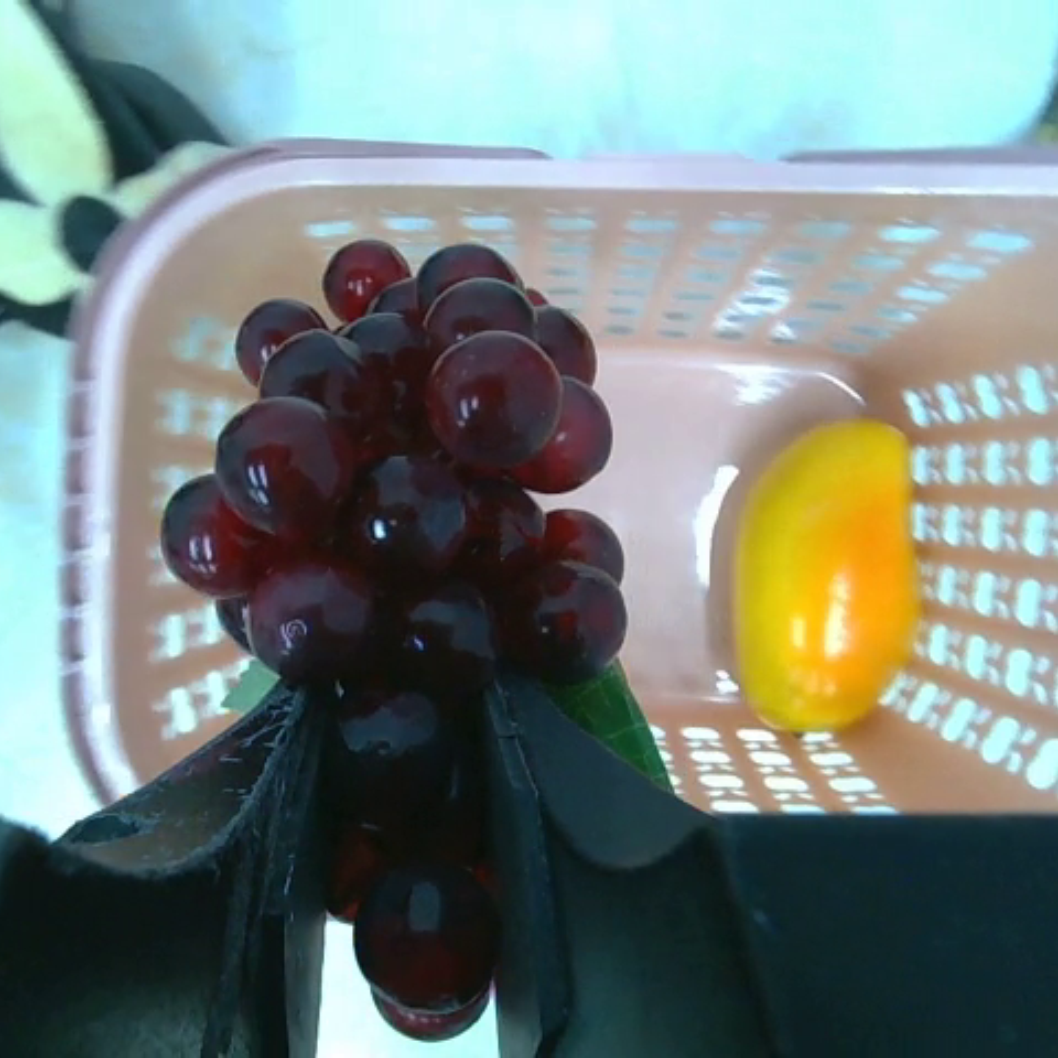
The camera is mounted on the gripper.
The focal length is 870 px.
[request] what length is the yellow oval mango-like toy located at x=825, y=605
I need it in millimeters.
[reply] 113 millimeters
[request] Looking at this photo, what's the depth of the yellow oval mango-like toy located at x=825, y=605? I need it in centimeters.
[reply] 31.2 centimeters
